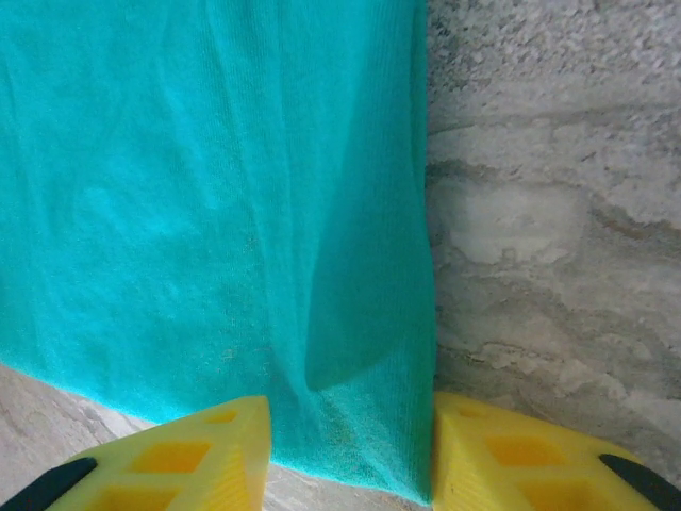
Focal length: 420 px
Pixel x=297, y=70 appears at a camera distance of 94 millimeters.
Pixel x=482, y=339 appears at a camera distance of 85 millimeters.
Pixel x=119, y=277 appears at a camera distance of 139 millimeters.
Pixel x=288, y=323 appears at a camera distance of 107 millimeters.
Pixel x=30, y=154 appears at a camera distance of 151 millimeters.
